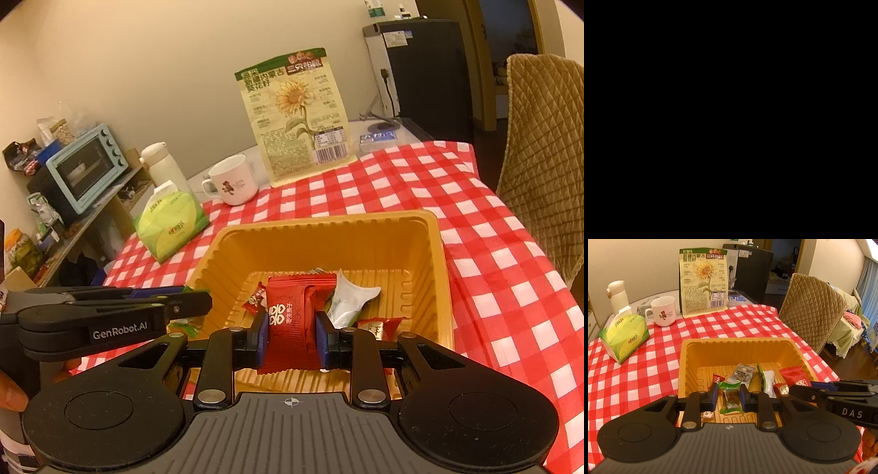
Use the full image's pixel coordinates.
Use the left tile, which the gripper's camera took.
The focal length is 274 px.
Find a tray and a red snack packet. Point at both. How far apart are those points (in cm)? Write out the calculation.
Tray: pixel (328, 233), depth ≈ 31.1 cm
Red snack packet: pixel (292, 321), depth ≈ 13.4 cm
Offset in the image plane ≈ 7.0 cm
Depth offset = 31.1 − 13.4 = 17.7 cm
Distance = √(offset in the image plane² + depth offset²) = √(7.0² + 17.7²) = 19.0 cm
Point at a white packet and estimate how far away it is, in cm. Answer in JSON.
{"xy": [351, 299], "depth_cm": 27.3}
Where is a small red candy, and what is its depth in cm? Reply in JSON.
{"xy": [255, 300], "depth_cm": 31.5}
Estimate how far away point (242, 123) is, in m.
1.140
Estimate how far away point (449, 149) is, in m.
0.467
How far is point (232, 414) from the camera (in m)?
0.051
